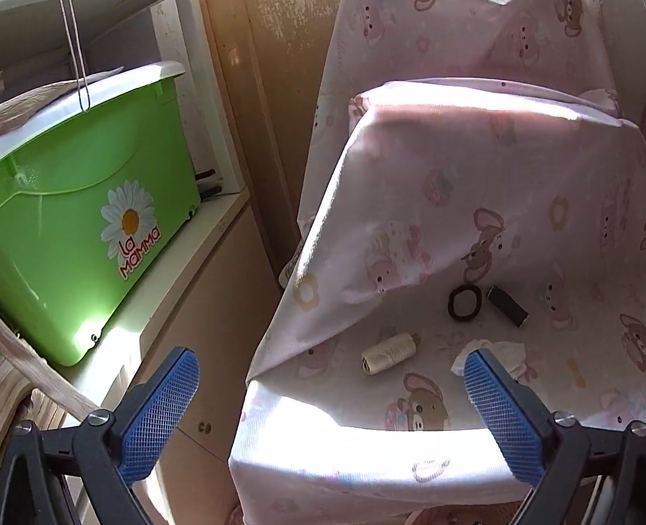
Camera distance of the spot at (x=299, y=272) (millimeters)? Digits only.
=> 270
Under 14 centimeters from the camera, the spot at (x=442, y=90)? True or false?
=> False.
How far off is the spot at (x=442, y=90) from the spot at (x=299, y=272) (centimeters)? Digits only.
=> 20.6
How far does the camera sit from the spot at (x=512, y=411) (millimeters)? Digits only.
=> 69
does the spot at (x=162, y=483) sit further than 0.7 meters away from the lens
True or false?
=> False.
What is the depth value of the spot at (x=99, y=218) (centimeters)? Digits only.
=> 31.3
